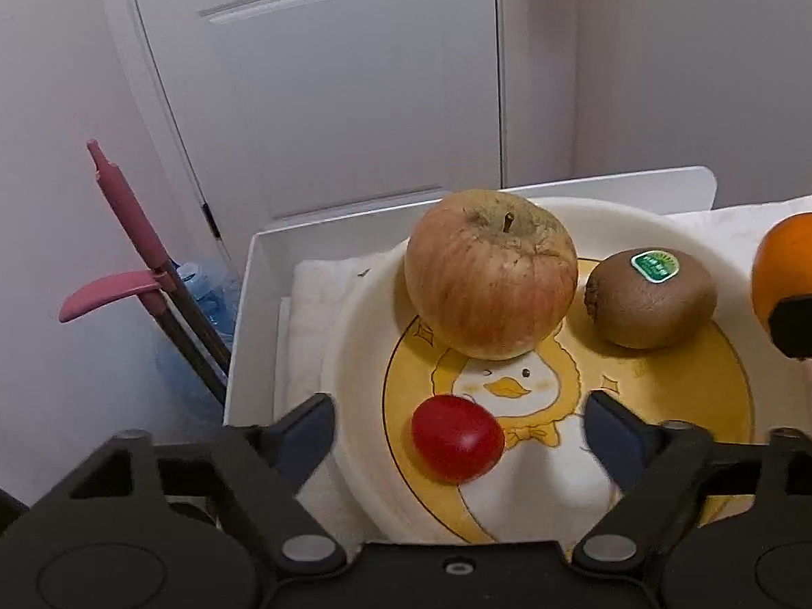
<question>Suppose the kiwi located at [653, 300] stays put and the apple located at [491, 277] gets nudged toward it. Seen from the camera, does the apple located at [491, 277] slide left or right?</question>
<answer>right</answer>
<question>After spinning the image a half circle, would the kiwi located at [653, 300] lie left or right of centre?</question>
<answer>left</answer>
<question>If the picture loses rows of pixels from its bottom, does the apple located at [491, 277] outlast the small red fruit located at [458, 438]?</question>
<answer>yes</answer>
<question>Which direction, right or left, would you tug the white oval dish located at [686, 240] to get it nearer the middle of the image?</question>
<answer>left</answer>
